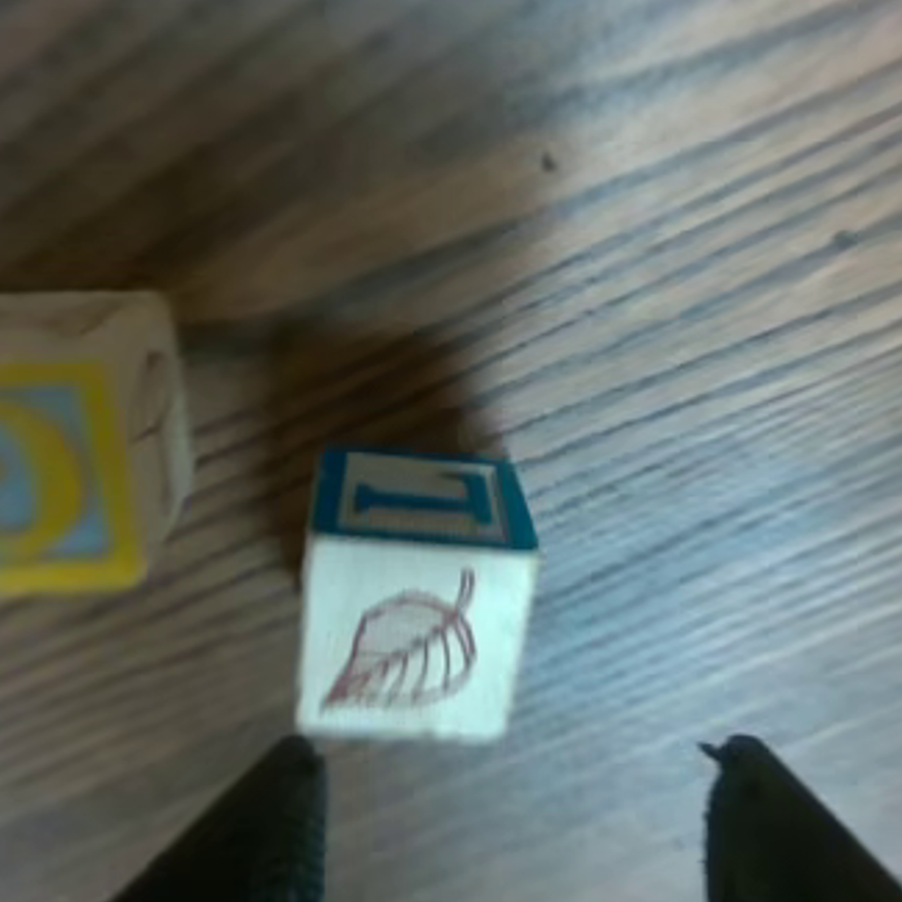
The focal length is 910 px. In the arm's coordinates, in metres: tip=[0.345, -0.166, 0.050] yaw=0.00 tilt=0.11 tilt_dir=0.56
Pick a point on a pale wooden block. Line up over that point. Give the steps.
Pale wooden block: pixel (426, 545)
Going straight down, the gripper lands at: (483, 668)
Gap right in the image: about -0.007 m
Gap up in the image: about 0.016 m
Image right, in the arm's axes = (cos(yaw), sin(yaw)) = (cos(0.00), sin(0.00)) = (1.000, 0.000)
Image up, in the arm's axes = (-sin(yaw), cos(yaw)) = (0.000, 1.000)
Move = gap right * image right + gap up * image up = -0.007 * (1.000, 0.000) + 0.016 * (0.000, 1.000) = (-0.007, 0.016) m
Target = tip + move = (0.345, -0.166) + (-0.007, 0.016) = (0.338, -0.150) m
Length of the move = sqrt((-0.007)^2 + 0.016^2) = 0.017 m
Lined up already (within 0.02 m)? 0.017 < 0.02, so yes
